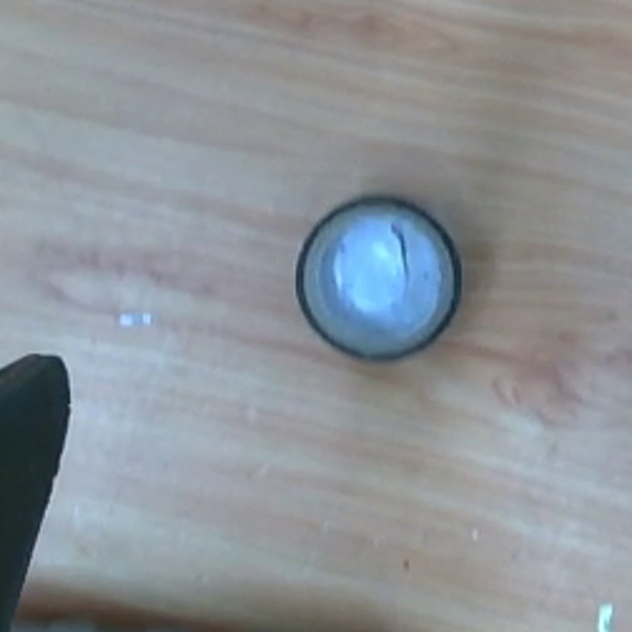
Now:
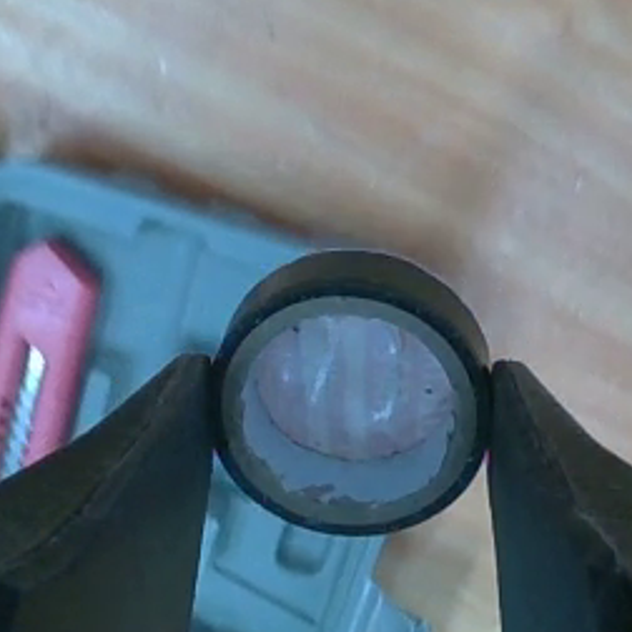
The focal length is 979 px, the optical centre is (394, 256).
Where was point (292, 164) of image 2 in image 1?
[212, 575]
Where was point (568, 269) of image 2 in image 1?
[489, 613]
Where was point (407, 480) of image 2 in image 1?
moved
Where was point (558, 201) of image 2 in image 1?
[461, 553]
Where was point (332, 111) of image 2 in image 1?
[236, 521]
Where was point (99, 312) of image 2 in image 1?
out of view
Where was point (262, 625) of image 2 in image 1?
out of view
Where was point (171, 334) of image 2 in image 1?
out of view
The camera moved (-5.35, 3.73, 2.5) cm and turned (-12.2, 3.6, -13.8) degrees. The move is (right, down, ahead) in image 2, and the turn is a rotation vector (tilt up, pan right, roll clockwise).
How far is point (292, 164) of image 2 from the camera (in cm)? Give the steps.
Same point in image 1: (212, 575)
Lens distortion: small
With the camera's turn undone = (212, 575) rotated by (12.2, -3.6, 13.8) degrees = (112, 304)
Parallax in x = 112 - 292 = -180 px
Pixels from centre = 112 - 394 = -282 px
Depth = (focal length × move right - pixels from centre × move ahead) / parallax = (979 × (-5.35) - (-282) × 2.5) / (-180) = (-5237.65 - (-705)) / (-180) = -4532.65 / (-180) = 25.2 cm
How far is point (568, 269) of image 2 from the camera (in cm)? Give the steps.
Same point in image 1: (489, 613)
Lens distortion: small
With the camera's turn undone = (489, 613) rotated by (12.2, -3.6, 13.8) degrees = (365, 396)
Parallax in x = 365 - 568 = -203 px
Pixels from centre = 365 - 394 = -29 px
Depth = (focal length × move right - pixels from centre × move ahead) / parallax = (979 × (-5.35) - (-29) × 2.5) / (-203) = (-5237.65 - (-72.5)) / (-203) = -5165.15 / (-203) = 25.4 cm
